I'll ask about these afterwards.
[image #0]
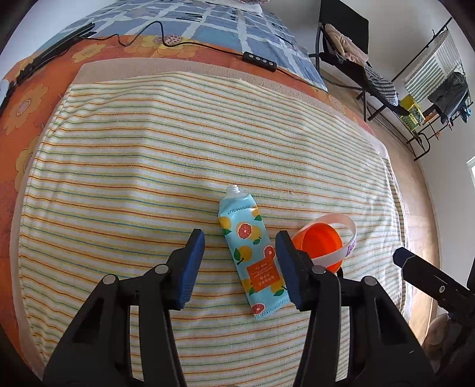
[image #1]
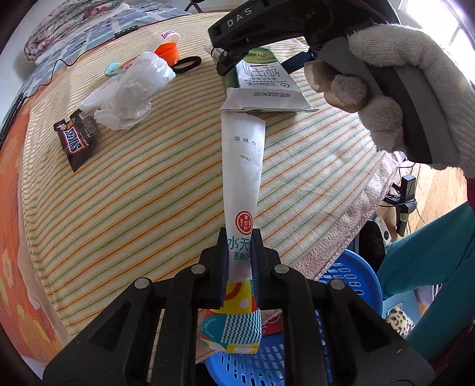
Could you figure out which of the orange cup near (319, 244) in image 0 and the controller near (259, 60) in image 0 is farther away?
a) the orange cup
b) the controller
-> b
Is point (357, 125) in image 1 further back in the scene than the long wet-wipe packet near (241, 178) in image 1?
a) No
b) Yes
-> b
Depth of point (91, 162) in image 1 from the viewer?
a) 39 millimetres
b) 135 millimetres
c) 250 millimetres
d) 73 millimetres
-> b
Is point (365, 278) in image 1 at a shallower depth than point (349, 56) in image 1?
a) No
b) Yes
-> a
